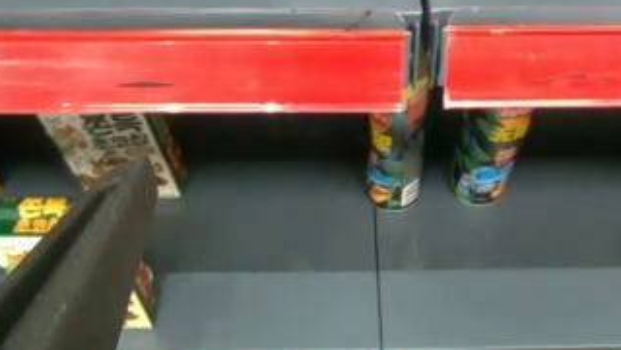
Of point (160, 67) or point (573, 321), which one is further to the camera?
point (573, 321)

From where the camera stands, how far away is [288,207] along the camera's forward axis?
0.710 metres

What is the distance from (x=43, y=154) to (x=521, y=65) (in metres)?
0.633

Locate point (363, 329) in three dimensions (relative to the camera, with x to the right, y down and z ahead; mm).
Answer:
(53, 151, 613)

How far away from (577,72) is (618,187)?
43.7 cm

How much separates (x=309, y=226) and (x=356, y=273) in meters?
0.077

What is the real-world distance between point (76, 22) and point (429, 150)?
496 mm

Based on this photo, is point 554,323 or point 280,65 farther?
point 554,323

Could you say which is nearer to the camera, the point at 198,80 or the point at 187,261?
the point at 198,80

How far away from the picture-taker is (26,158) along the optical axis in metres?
0.783

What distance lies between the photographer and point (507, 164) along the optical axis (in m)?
0.647

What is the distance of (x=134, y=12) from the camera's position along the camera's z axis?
0.317 m

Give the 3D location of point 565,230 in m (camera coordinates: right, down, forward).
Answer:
(0.276, 0.060, 0.665)

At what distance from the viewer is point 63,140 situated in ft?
2.195

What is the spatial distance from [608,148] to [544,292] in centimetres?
22.0

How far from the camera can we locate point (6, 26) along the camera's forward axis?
323mm

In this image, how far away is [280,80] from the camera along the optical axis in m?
0.339

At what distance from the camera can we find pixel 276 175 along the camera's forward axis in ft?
2.415

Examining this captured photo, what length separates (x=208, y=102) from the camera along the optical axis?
0.344m

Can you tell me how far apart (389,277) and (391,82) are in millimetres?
348

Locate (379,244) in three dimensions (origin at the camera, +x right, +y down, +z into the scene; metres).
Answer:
(0.074, 0.074, 0.671)
